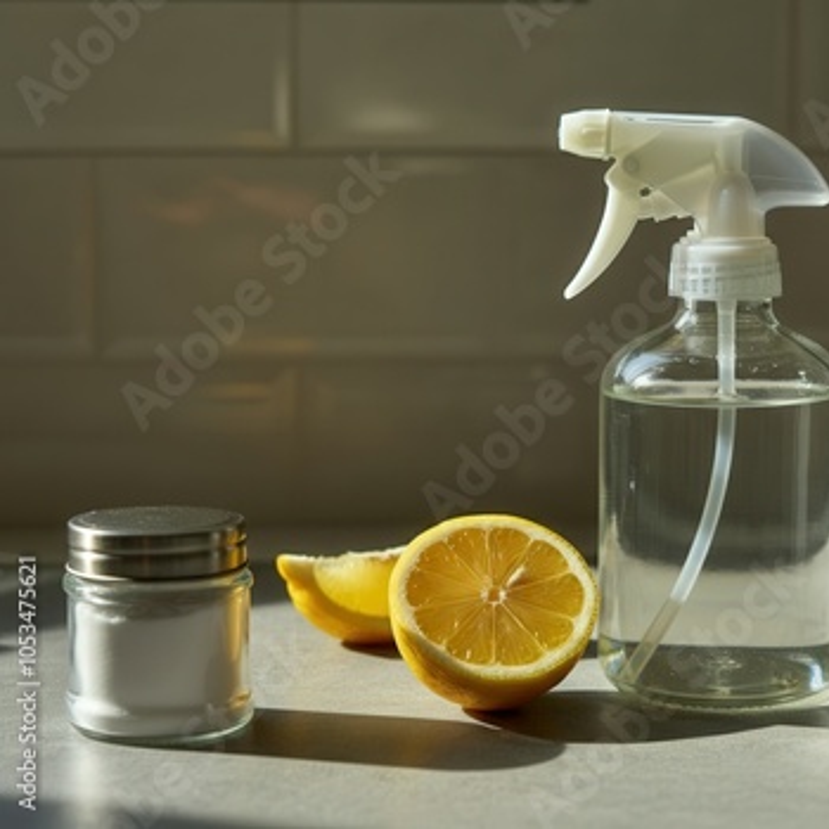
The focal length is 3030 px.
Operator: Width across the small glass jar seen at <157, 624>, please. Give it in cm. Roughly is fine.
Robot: 5cm.
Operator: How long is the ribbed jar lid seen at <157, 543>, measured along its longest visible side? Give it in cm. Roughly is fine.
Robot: 5cm.
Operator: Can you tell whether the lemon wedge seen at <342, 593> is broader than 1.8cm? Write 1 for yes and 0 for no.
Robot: 1
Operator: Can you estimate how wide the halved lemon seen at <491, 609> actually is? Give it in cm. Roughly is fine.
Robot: 6cm.
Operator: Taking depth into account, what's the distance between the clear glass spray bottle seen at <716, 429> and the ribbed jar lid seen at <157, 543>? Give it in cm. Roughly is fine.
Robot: 18cm.
